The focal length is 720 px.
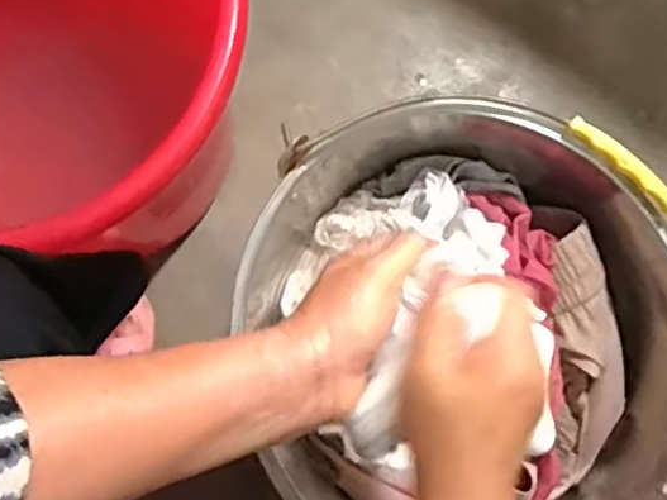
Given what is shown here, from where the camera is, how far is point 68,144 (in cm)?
81.7

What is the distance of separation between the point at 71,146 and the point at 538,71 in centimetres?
55.7

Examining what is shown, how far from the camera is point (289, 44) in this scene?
2.805 feet

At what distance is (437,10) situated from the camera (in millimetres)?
866

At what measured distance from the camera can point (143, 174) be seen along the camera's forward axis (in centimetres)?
45.8

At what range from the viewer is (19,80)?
29.22 inches

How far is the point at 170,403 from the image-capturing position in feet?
1.11

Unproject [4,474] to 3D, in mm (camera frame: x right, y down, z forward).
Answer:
(-133, 87, 301)

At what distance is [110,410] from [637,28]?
0.77m

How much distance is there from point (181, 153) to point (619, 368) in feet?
1.23

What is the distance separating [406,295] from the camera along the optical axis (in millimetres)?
393

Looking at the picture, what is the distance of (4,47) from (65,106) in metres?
0.10

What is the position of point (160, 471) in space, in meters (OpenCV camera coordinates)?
(-0.082, 0.099, 0.350)

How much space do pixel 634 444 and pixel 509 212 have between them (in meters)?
0.20

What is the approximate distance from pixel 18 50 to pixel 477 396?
23.85 inches

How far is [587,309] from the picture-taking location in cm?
56.8

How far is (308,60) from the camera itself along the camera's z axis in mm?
854

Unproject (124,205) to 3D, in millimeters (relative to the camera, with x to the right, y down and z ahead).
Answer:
(-136, -31, 457)
